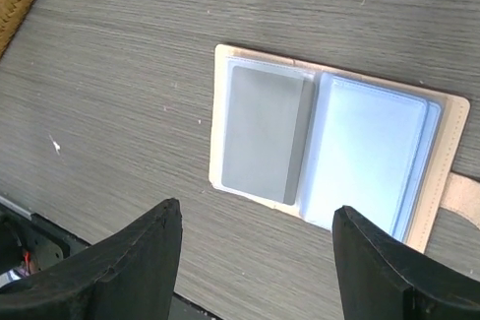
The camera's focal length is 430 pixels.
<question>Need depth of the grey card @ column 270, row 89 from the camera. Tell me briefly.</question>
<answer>Maybe 10.4 inches.</answer>
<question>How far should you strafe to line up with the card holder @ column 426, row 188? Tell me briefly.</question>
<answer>My estimate is 3.7 inches right.</answer>
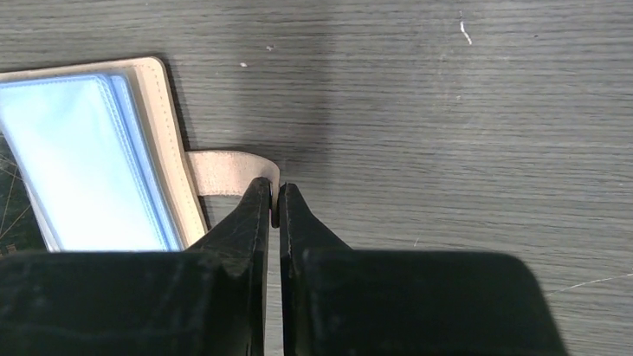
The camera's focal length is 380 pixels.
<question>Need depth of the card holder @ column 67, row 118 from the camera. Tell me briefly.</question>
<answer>Maybe 5.8 inches.</answer>
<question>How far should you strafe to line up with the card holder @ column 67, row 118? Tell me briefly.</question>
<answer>My estimate is 3.2 inches left.</answer>
